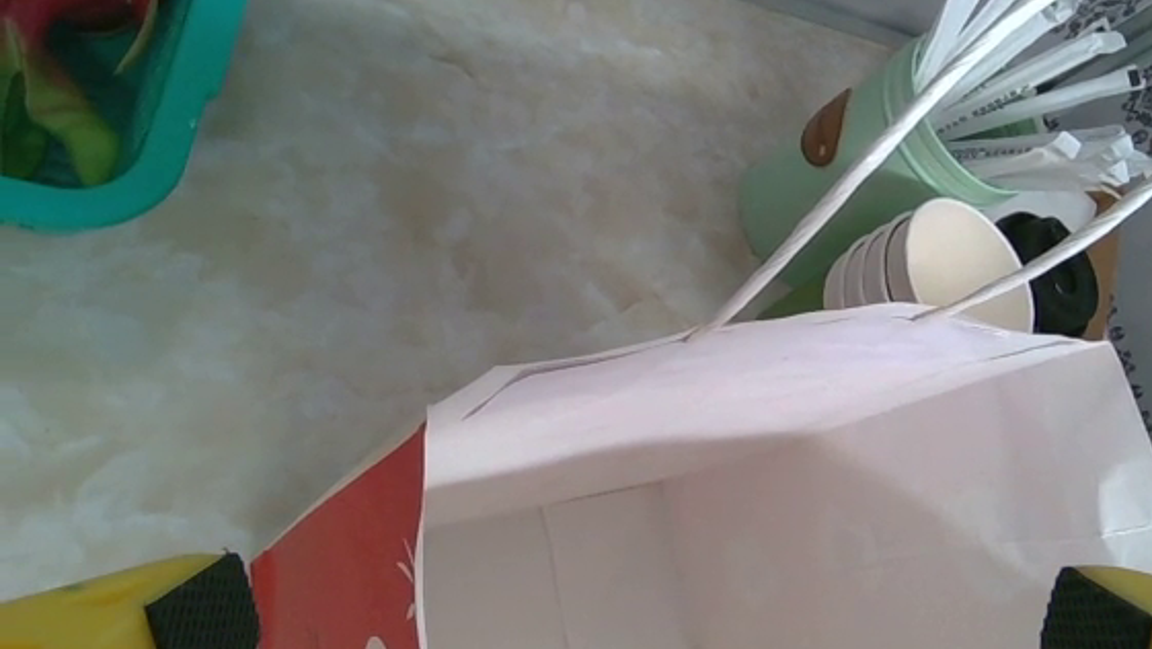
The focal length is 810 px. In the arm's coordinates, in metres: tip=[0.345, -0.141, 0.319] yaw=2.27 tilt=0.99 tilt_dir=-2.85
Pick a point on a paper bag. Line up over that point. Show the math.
Paper bag: pixel (746, 557)
Where the gripper would land: (269, 645)
Offset right in the picture ~ 0.201 m
Offset up in the picture ~ 0.043 m
Picture right, in the arm's axes = (cos(yaw), sin(yaw)) = (cos(2.27), sin(2.27)) = (-0.644, 0.765)
Picture up, in the arm's axes = (-sin(yaw), cos(yaw)) = (-0.765, -0.644)
Move = offset right * picture right + offset up * picture up = 0.201 * (-0.644, 0.765) + 0.043 * (-0.765, -0.644) = (-0.162, 0.126) m
Target = tip + move = (0.345, -0.141) + (-0.162, 0.126) = (0.183, -0.015) m
Length of the move = sqrt((-0.162)**2 + 0.126**2) = 0.205 m
Already lined up (within 0.02 m)? 0.205 >= 0.02, so no
